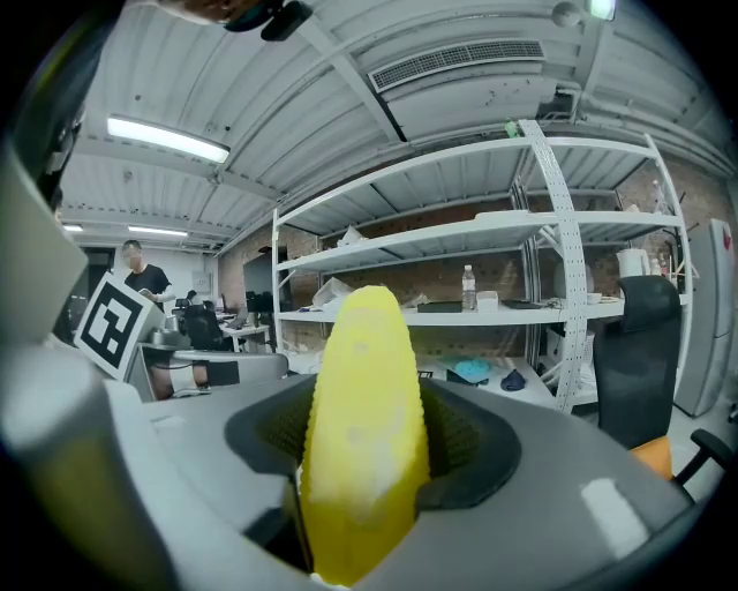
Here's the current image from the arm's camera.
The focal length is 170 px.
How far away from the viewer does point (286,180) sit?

203 centimeters.

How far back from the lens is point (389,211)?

137 centimeters.

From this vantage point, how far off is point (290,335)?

225 centimeters.

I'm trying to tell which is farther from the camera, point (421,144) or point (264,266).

Point (264,266).

